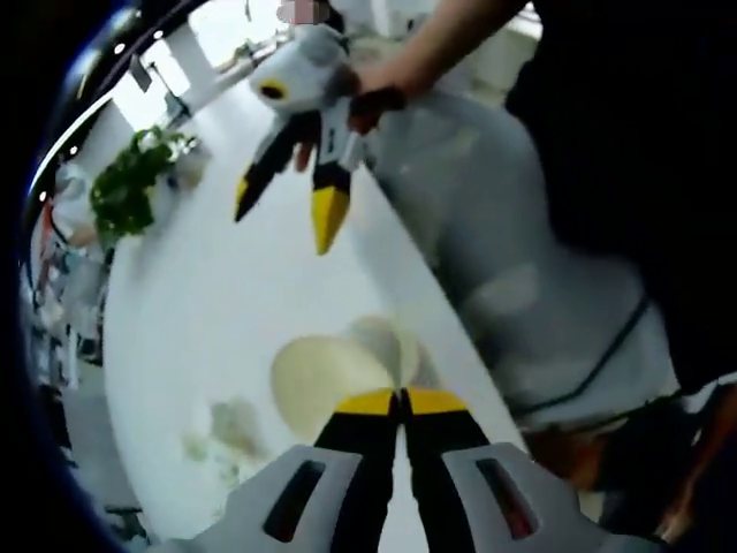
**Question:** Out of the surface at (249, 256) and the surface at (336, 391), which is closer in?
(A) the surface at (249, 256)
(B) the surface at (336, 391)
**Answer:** B

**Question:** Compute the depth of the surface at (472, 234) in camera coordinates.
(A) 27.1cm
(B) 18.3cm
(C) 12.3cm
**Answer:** A

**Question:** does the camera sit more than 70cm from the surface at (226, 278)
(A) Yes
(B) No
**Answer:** B

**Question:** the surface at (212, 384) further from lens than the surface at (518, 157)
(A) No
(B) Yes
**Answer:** B

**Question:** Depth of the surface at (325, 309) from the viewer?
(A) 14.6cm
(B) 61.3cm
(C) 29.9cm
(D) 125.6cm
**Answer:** C

